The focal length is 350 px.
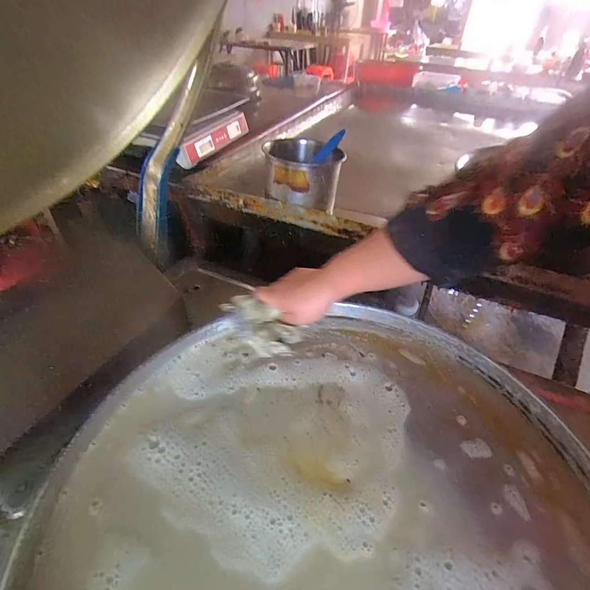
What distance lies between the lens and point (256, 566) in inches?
11.61

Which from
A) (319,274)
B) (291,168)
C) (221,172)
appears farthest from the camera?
(221,172)

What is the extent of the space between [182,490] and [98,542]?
2.96 inches

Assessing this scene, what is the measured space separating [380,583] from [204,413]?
9.10 inches

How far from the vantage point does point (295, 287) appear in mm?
471

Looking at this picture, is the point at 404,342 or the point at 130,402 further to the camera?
the point at 404,342

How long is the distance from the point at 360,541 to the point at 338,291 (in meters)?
0.257

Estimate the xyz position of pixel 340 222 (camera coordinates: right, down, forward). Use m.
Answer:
(0.080, -0.127, 0.611)

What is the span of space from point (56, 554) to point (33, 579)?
1.9 cm

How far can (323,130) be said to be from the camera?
4.068 feet

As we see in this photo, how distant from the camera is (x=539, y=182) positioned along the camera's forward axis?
0.256 meters

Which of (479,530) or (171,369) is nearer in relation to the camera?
(479,530)

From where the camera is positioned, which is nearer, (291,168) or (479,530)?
(479,530)

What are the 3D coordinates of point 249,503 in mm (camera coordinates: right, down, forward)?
(-44, 198, 330)

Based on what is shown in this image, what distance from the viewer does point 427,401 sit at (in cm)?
41.8

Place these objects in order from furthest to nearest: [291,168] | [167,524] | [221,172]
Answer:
[221,172]
[291,168]
[167,524]

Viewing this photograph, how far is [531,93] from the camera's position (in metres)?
1.419

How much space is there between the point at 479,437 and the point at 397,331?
0.170m

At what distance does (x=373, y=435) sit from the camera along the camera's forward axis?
38.7 centimetres

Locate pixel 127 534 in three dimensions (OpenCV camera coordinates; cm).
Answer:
(-14.8, 21.2, 30.8)

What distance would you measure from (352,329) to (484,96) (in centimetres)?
151.5

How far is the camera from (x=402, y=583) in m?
0.290

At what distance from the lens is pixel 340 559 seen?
301 millimetres
